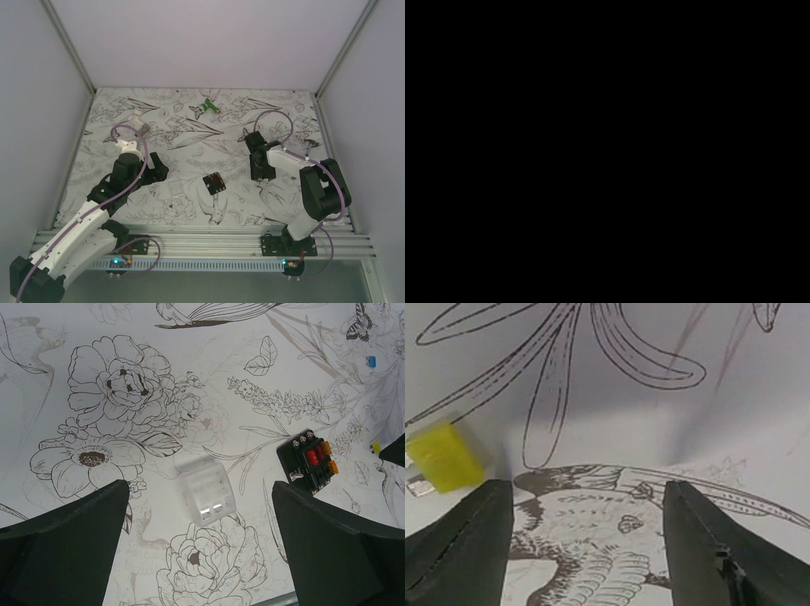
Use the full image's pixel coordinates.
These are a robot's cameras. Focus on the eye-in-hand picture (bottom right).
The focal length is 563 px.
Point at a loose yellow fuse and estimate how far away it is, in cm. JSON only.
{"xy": [441, 460], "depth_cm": 14.0}
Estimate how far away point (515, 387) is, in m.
0.134
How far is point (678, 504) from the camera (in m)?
0.129
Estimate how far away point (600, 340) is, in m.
0.132
